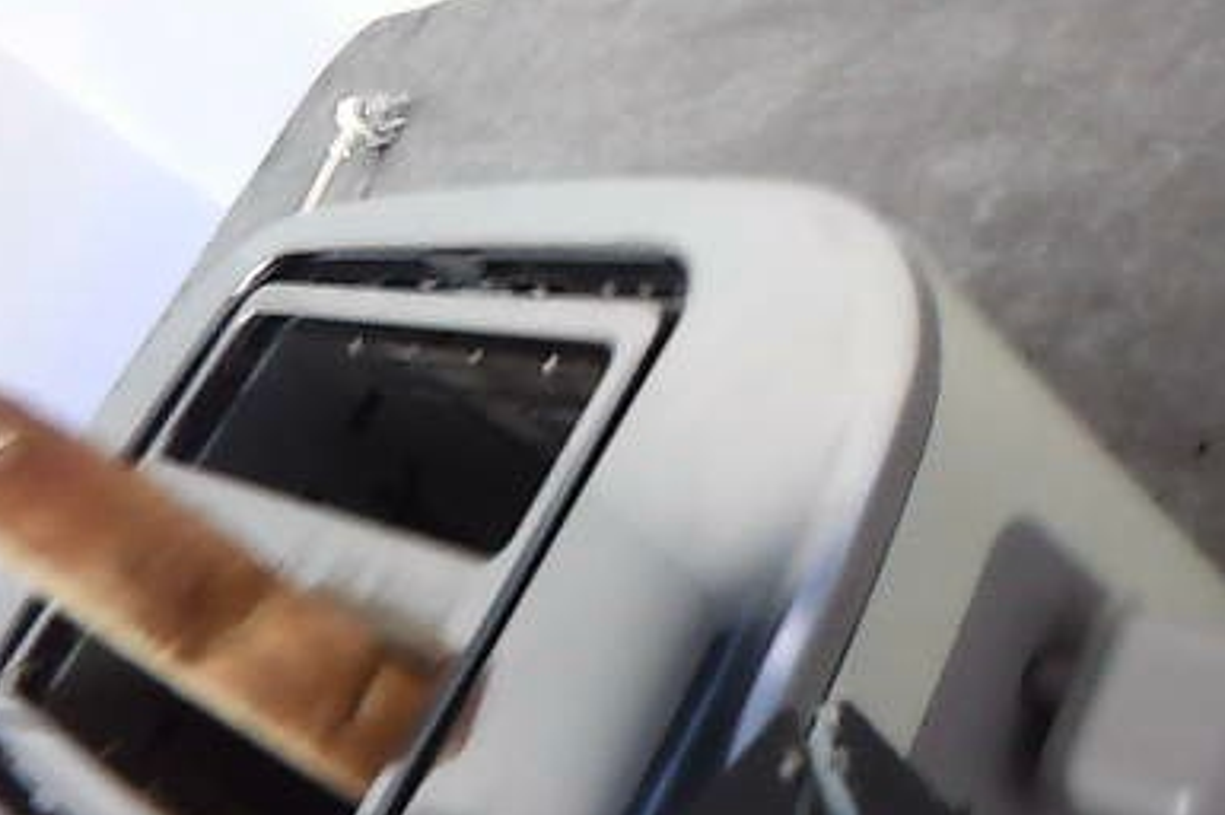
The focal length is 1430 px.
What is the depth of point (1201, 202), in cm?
40.6
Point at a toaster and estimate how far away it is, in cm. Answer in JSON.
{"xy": [669, 453], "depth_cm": 18.5}
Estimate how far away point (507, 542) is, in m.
0.202
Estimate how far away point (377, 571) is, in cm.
21.7
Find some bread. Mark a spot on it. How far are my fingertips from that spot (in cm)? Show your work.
Where the fingertips would meet: pixel (829, 811), depth ~ 12.3 cm
Bread: pixel (259, 647), depth ~ 20.3 cm
Ahead = object depth - fingertip depth = 20.3 - 12.3 = 8.0 cm
Right of the fingertips ~ -8.0 cm
Down from the fingertips ~ -0.4 cm
Total distance = sqrt(ahead**2 + right**2 + down**2) = sqrt(8.0**2 + (-8.0)**2 + (-0.4)**2) = 11.3 cm
